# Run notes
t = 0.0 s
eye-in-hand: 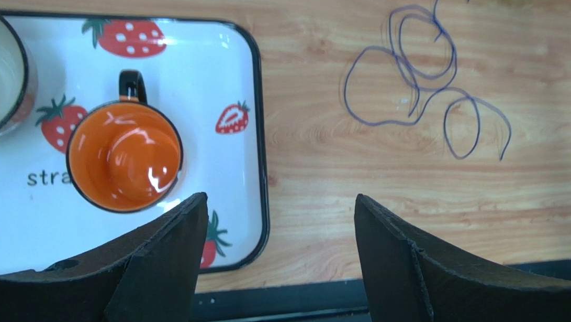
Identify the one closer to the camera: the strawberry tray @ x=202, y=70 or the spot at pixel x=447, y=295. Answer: spot at pixel x=447, y=295
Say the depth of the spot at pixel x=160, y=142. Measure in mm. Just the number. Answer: 343
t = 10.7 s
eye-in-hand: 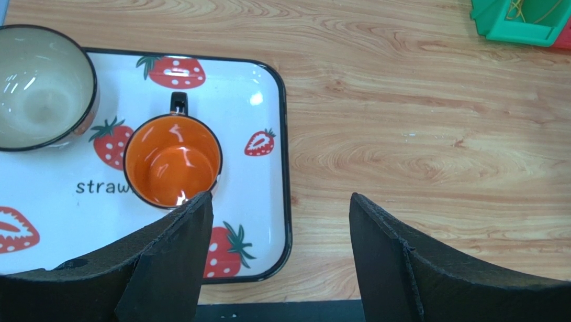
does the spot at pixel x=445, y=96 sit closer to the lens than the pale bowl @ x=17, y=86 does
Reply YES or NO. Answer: NO.
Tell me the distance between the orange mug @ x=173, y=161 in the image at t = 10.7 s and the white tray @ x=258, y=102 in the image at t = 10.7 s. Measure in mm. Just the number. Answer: 128
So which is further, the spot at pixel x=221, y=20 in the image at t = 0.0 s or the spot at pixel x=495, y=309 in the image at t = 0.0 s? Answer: spot at pixel x=221, y=20 in the image at t = 0.0 s
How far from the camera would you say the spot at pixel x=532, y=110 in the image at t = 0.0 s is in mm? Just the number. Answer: 472
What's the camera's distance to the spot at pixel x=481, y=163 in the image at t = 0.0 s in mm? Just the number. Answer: 445
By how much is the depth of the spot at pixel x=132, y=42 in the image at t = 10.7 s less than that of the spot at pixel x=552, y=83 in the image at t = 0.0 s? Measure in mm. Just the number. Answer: 63
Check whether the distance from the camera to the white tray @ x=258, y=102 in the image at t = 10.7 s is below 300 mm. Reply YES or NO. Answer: NO.
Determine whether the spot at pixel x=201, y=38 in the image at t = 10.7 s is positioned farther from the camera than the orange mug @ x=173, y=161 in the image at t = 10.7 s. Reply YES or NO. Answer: YES.
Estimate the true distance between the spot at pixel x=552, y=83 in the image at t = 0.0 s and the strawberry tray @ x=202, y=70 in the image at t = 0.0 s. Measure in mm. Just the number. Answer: 487
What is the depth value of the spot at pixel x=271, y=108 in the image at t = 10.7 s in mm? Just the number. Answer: 431
